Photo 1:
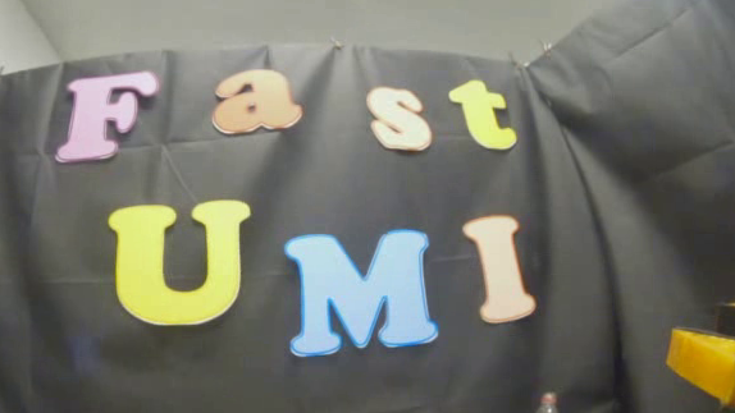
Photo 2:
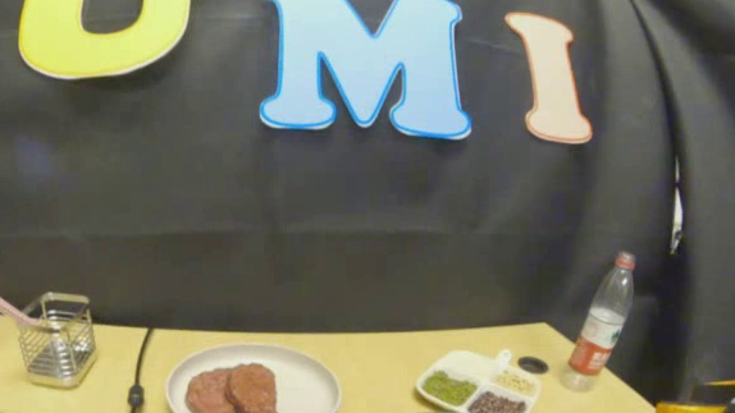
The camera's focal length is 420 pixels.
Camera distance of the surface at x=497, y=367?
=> 58.9 centimetres
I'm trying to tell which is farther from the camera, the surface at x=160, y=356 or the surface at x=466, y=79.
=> the surface at x=466, y=79
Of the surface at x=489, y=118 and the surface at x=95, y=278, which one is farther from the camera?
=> the surface at x=489, y=118
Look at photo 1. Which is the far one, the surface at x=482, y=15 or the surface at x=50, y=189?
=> the surface at x=482, y=15
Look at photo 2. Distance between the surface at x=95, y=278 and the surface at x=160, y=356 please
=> 20.4 centimetres
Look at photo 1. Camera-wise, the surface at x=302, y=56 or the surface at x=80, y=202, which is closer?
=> the surface at x=80, y=202
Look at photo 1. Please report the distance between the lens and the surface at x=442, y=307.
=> 105.0 centimetres
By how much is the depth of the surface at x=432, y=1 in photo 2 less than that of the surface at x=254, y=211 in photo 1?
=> 30.4 centimetres
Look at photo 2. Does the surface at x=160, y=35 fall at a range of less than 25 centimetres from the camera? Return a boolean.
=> false
